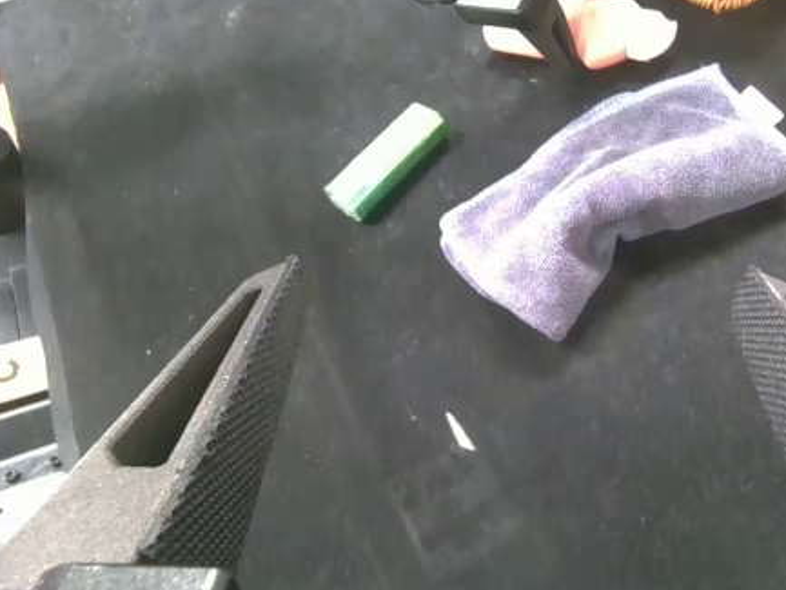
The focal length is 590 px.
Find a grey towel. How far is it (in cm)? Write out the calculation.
Position in the image: (670, 158)
Edge pixels: (477, 288), (749, 110)
Size in the image = √((749 - 477)² + (288 - 110)²) = 325 px
True size ≈ 16.3 cm
Depth = focal length · true size / size in the image = 590 · 16.3 / 325 = 29.6 cm
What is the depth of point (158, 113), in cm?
46.0
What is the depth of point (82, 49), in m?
0.536
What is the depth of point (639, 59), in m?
0.358
